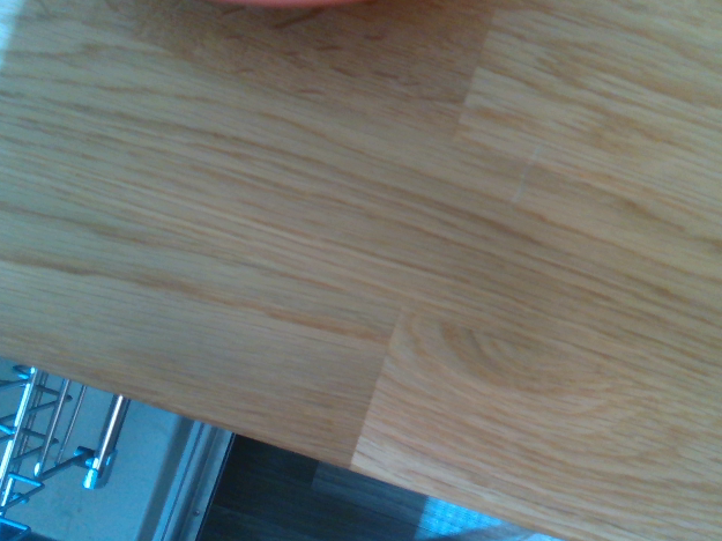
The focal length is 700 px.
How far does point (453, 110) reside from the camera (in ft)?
0.782

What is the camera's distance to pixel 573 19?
0.773 ft

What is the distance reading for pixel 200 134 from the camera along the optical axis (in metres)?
0.240

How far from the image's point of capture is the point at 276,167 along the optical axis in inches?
9.47

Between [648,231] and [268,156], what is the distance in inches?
5.21

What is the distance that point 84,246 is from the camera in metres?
0.242

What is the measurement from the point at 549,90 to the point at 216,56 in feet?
0.371

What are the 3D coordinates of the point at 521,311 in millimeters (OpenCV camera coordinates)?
(56, 14, 243)

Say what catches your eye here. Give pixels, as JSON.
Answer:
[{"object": "plate", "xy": [292, 1]}]

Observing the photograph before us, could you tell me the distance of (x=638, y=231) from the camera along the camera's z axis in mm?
241

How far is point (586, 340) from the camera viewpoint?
0.243 meters

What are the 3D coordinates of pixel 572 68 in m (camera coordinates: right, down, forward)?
(0.071, -0.068, 0.237)

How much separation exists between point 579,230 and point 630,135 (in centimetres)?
3.6

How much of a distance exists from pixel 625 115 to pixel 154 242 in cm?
16.6

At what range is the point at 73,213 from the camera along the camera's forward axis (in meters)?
0.242
